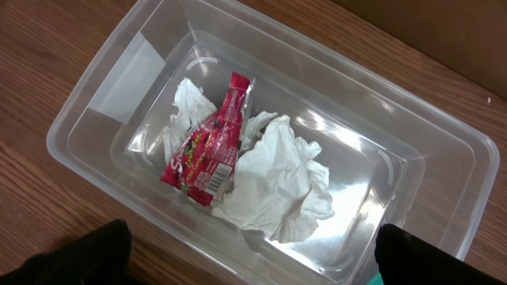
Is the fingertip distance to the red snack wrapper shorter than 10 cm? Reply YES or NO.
NO
